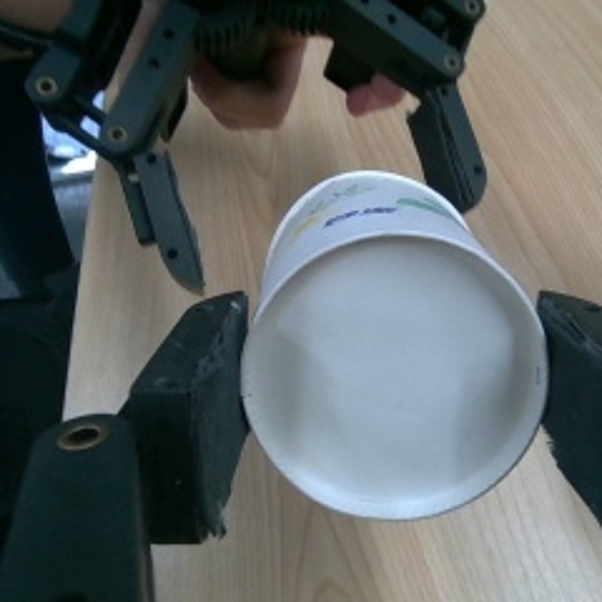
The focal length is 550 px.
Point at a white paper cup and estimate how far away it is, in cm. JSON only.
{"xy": [397, 347], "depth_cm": 8.7}
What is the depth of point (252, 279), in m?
0.27
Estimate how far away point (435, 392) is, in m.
0.09
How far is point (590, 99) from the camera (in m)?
0.33
